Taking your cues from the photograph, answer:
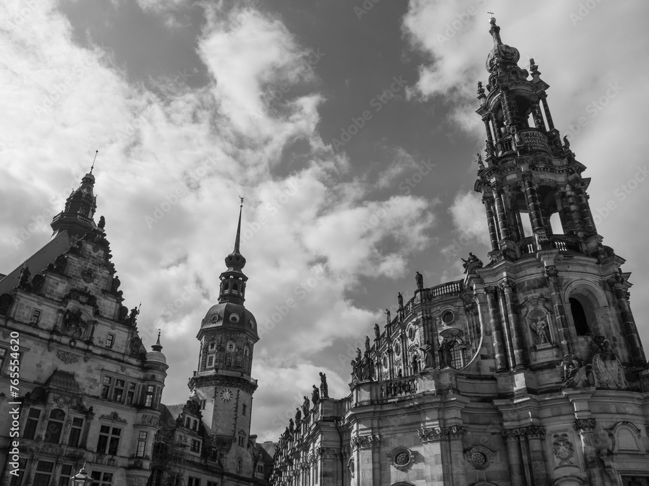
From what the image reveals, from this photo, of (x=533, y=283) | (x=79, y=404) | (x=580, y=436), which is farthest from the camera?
(x=79, y=404)

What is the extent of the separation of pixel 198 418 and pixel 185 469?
7433 millimetres

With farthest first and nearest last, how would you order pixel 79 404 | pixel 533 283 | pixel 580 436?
pixel 79 404 → pixel 533 283 → pixel 580 436

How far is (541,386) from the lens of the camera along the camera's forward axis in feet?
90.6

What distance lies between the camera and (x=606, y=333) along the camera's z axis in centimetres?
2939

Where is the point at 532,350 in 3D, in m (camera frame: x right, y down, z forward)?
(12.33, 6.41, 28.83)

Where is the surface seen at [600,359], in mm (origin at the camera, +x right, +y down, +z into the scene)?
(15540, 6571, 27422)

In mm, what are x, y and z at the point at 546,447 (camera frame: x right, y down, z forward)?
(11797, 10898, 25875)

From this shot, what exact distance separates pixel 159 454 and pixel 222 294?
93.3 ft

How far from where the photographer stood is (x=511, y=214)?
3431cm

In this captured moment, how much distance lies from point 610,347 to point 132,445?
119 feet

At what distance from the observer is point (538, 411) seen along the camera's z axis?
87.9 ft

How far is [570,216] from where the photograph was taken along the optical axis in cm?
3422

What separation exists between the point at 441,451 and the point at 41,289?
32.7 meters

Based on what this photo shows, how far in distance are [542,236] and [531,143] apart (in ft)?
29.9

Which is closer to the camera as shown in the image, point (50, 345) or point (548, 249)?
point (548, 249)

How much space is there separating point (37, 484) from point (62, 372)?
7788 millimetres

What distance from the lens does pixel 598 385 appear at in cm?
2664

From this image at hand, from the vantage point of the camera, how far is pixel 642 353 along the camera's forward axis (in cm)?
2833

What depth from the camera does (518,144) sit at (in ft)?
119

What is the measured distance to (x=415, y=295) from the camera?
145 feet

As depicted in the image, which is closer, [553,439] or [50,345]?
[553,439]

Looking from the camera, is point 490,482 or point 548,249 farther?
point 548,249
